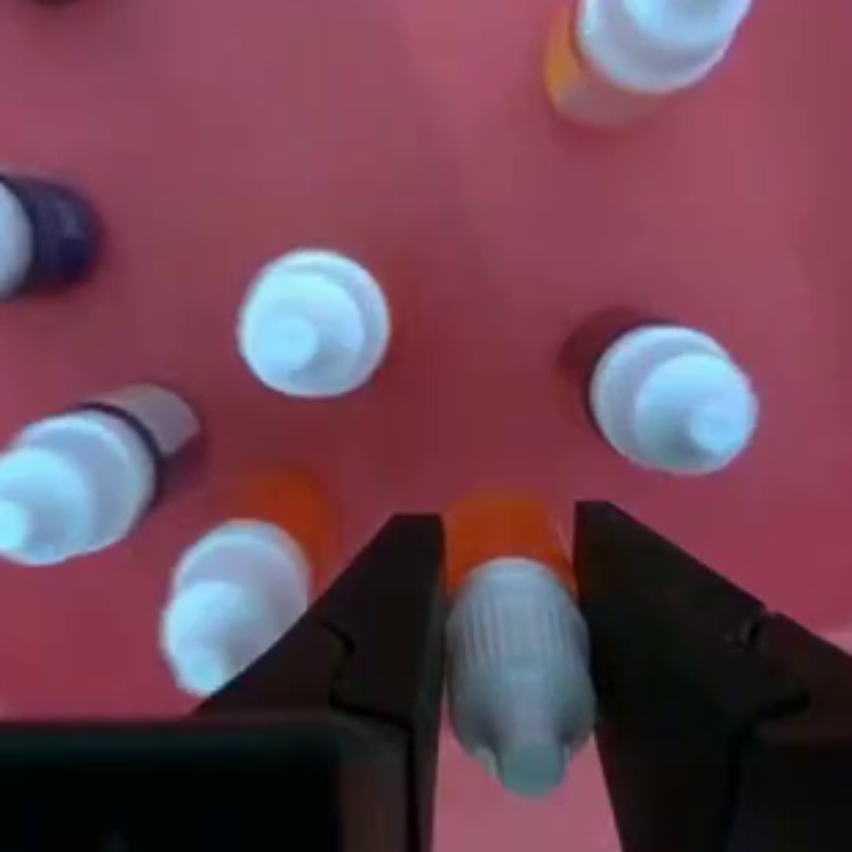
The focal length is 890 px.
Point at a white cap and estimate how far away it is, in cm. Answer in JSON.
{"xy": [316, 316], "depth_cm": 9.9}
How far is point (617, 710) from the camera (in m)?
0.083
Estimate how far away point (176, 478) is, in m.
0.131
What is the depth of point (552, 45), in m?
0.128
